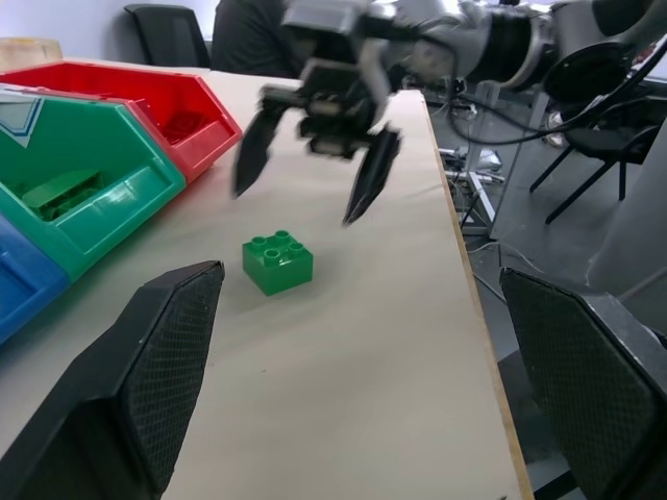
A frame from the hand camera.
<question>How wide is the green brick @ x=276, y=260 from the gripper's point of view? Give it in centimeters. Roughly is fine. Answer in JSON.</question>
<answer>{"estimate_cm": 4}</answer>
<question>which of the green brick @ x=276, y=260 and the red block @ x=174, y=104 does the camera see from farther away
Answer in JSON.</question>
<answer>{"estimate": "red block"}</answer>
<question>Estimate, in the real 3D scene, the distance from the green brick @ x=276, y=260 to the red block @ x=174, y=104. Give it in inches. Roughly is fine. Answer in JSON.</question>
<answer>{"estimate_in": 10}</answer>
